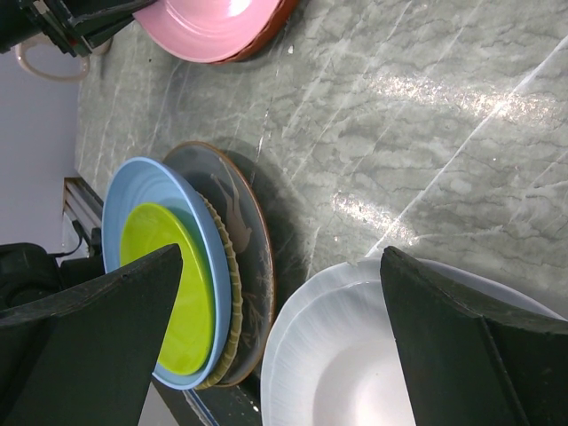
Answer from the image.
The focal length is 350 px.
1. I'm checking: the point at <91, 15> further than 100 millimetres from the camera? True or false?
True.
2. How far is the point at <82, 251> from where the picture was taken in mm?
~616 millimetres.
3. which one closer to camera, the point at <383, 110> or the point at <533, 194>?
The point at <533, 194>.
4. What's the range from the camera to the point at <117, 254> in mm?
~357 millimetres.
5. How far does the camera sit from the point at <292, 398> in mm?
~201 millimetres.
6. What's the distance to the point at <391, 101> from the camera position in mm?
~195 millimetres.
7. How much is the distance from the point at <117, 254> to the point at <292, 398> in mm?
~246 millimetres.
